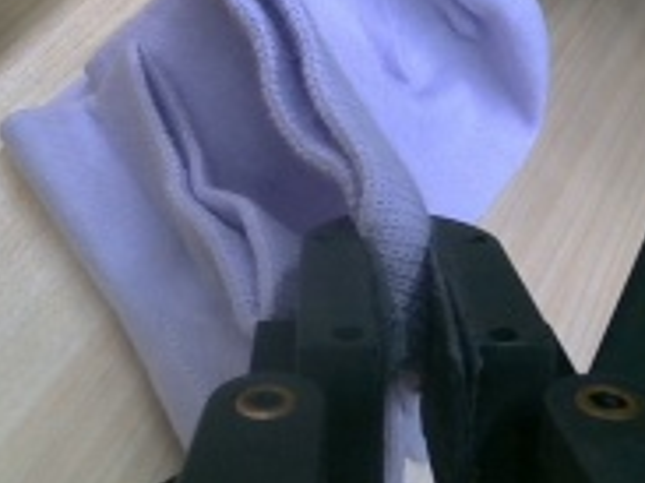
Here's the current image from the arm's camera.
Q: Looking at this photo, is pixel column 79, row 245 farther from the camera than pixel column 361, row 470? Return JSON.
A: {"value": true}
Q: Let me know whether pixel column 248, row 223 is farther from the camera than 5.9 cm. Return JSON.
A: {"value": true}
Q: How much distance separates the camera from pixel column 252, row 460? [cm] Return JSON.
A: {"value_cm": 6.2}
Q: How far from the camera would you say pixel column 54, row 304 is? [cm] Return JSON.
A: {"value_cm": 14.4}
